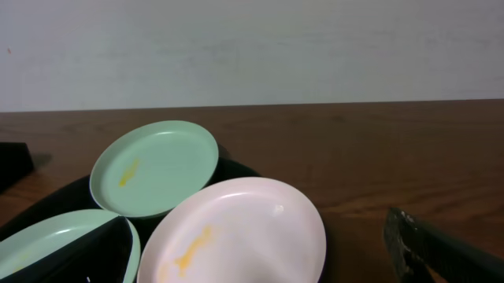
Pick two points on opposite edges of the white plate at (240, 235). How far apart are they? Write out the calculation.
True size ~ 17.8 cm
Edges: (155, 230), (324, 230)
Size in pixels = 324 - 155 = 169 px
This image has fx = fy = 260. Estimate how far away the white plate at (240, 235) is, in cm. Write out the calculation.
Depth = focal length * true size / size in pixels = 260 * 17.8 / 169 = 27.4 cm
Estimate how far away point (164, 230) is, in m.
0.281
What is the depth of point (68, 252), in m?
0.068
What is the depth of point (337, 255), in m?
0.266
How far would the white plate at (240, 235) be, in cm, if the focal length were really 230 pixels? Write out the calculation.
Depth = focal length * true size / size in pixels = 230 * 17.8 / 169 = 24.2 cm
